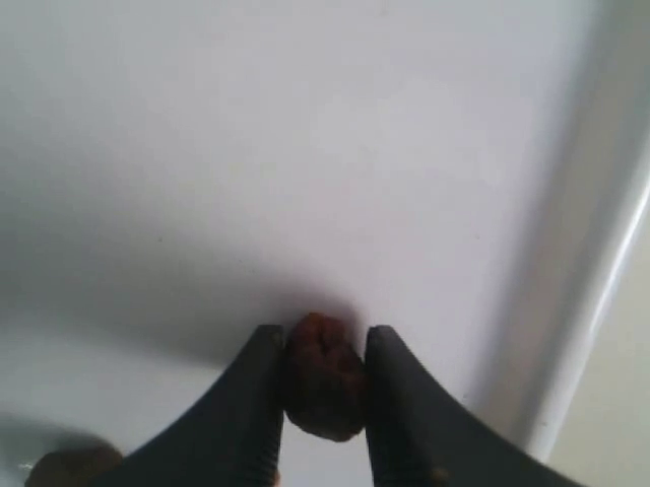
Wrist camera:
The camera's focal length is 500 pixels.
est. distance the held date at <326, 390> to pixel <629, 362> ... 7.9 cm
the held date at <326, 390> depth from viewpoint ... 10.2 cm
true distance pixel <636, 362> to pixel <522, 431> ... 3.3 cm
pixel <553, 226> camera range ... 11.6 cm
camera range to pixel <432, 249> ... 12.0 cm
camera range to pixel <629, 362> ... 12.5 cm
pixel <522, 431> distance from viewpoint ... 12.9 cm
